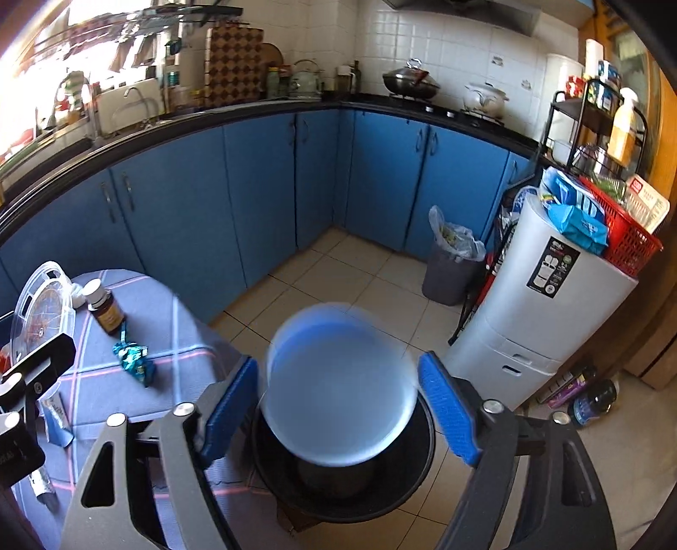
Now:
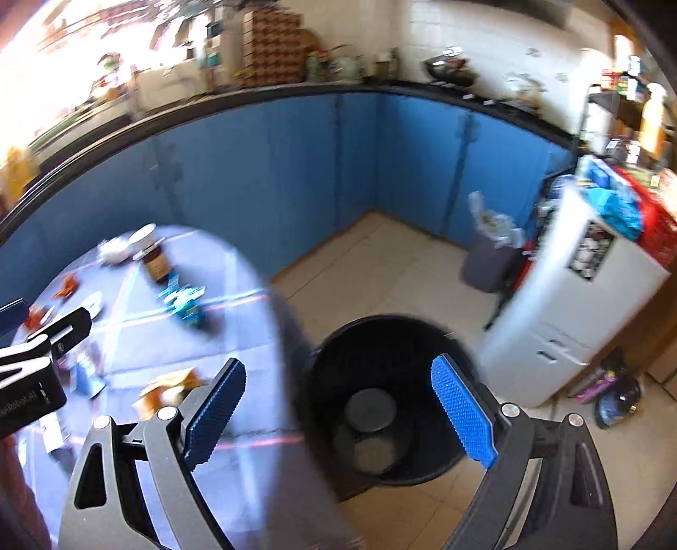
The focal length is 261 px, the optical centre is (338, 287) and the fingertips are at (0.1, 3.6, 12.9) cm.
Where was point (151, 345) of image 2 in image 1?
[111, 397]
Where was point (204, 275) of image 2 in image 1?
[152, 327]
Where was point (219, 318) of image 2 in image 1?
[167, 372]
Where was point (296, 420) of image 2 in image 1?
[240, 470]
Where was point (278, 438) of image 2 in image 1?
[223, 489]
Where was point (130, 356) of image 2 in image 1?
[93, 408]
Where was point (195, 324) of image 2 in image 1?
[143, 382]
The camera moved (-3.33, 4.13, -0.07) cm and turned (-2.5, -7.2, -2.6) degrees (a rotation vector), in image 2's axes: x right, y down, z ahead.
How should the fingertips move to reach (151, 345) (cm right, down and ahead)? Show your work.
Same point in image 1: (111, 397)
Lens distortion: too large to triangulate
Depth by eye ≈ 22.0 cm
Right of the camera ≈ -19.8 cm
Down from the camera ≈ 6.2 cm
From the fingertips = (right, down, depth) − fingertips = (-19.8, 6.2, 22.0) − (0.1, 3.6, 12.9) = (-19.9, 2.6, 9.1) cm
Between the fingers? no
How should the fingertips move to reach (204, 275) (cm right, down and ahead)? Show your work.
Same point in image 1: (152, 327)
Lens distortion: too large to triangulate
Depth by eye ≈ 29.1 cm
Right of the camera ≈ -16.5 cm
Down from the camera ≈ -1.5 cm
From the fingertips = (right, down, depth) − fingertips = (-16.5, -1.5, 29.1) − (0.1, 3.6, 12.9) = (-16.6, -5.1, 16.2) cm
Between the fingers? no
